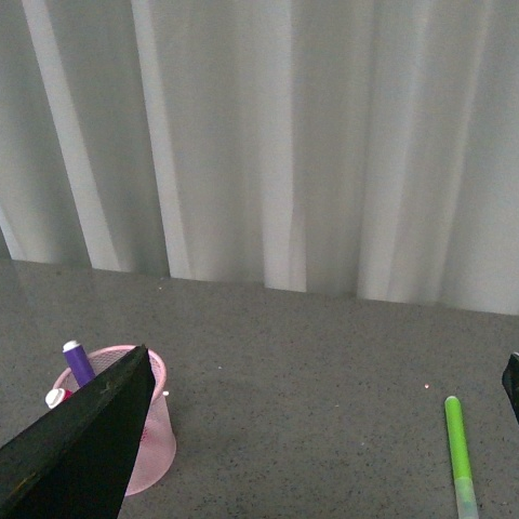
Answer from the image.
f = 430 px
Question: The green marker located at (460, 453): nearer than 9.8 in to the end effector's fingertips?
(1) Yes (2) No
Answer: (2) No

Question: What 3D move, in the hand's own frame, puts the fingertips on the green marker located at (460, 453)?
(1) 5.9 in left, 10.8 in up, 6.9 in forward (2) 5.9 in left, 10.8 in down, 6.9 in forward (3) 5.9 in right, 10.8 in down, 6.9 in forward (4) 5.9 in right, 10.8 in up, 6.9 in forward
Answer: (3) 5.9 in right, 10.8 in down, 6.9 in forward

